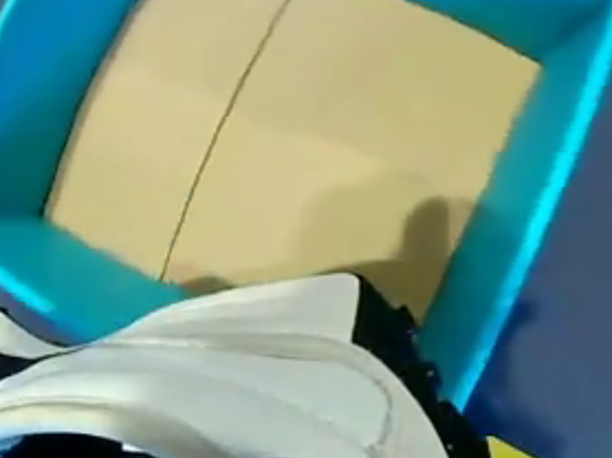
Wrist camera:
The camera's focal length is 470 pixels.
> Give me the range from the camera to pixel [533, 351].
Estimated at 33.3 centimeters.
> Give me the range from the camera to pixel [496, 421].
Estimated at 33.7 centimeters.
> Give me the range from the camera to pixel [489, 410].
Estimated at 33.8 centimeters.
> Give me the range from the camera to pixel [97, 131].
Estimated at 38.0 centimeters.
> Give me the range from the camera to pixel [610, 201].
Estimated at 32.3 centimeters.
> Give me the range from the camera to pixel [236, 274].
Estimated at 36.3 centimeters.
